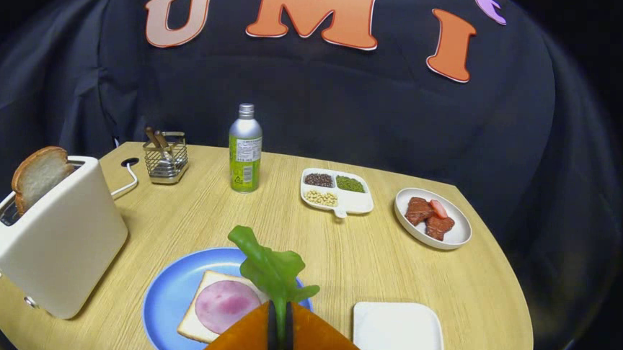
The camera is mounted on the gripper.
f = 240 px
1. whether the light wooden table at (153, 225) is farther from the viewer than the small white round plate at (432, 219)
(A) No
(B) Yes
(A) No
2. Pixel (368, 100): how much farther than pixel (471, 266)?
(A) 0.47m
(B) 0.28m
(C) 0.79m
(B) 0.28m
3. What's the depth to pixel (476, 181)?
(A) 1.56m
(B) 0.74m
(B) 0.74m
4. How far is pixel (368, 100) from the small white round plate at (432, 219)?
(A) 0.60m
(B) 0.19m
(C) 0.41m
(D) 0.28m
(C) 0.41m
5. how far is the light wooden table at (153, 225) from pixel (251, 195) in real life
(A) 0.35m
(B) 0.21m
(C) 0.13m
(B) 0.21m
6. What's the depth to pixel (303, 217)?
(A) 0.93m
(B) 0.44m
(B) 0.44m
